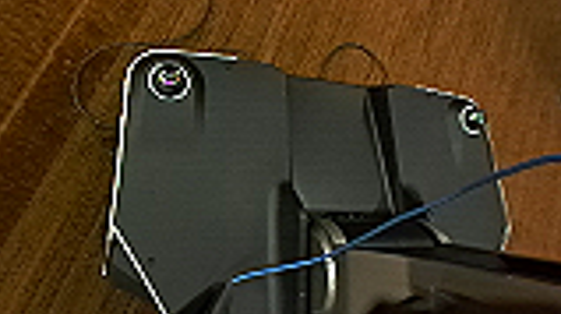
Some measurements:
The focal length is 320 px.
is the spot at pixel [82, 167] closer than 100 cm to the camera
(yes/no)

yes

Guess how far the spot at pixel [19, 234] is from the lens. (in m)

0.592 m

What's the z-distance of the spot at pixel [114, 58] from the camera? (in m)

0.679 m

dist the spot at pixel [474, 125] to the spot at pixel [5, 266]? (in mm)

914 mm

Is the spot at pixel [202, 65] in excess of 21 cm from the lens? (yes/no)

yes

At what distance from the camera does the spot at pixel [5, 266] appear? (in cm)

58.0 cm

